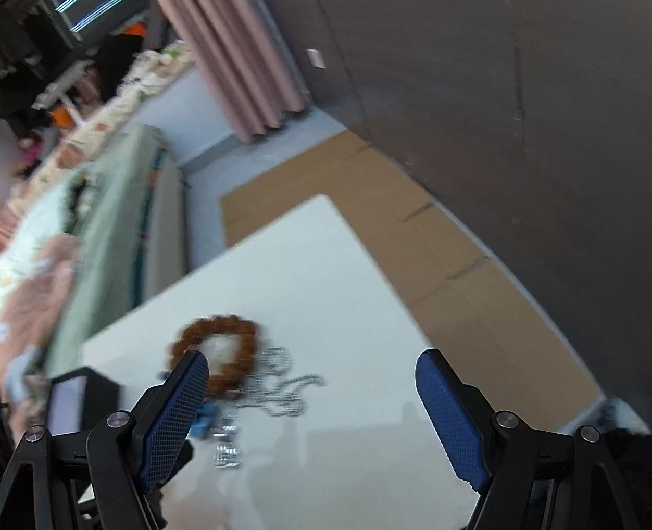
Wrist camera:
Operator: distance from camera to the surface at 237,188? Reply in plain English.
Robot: Roughly 135.9 cm.
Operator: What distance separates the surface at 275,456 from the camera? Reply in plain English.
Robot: Roughly 21.2 cm.
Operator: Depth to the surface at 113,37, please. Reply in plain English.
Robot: 126.8 cm or so.
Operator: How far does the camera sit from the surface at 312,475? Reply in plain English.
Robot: Looks like 19.4 cm.
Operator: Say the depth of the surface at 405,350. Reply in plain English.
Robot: Its depth is about 22.9 cm.
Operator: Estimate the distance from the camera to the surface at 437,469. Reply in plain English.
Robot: Looks like 16.7 cm.
